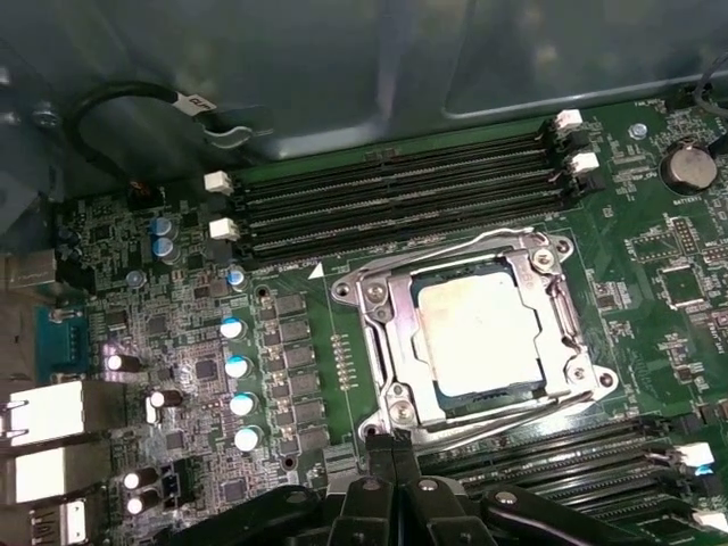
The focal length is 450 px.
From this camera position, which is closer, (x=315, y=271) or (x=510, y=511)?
(x=510, y=511)

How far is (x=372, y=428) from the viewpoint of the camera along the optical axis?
0.553 feet

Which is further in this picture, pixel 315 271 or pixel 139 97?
pixel 315 271

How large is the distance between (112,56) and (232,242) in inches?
2.78

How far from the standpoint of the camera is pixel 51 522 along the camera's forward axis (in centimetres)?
14.7

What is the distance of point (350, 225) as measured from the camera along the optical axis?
0.623 feet

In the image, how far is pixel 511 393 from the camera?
0.557 feet

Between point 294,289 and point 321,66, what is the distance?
0.274 ft

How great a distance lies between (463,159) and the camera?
0.196 m

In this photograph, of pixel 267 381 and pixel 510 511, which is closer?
pixel 510 511

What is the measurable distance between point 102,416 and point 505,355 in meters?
0.147

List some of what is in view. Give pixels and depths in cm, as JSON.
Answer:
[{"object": "socket", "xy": [375, 342], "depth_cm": 17.5}, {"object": "cpu", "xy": [478, 331], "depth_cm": 17.2}, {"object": "motherboard", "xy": [171, 374], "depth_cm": 17.3}]

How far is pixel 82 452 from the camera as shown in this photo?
0.149 m

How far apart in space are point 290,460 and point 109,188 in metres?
0.135

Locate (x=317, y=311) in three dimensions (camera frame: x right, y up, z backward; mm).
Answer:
(-17, -13, -181)

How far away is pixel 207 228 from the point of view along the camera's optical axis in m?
0.189

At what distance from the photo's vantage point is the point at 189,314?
18.0 cm

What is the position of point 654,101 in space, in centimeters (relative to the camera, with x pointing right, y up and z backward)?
(13.7, 8.2, -20.9)
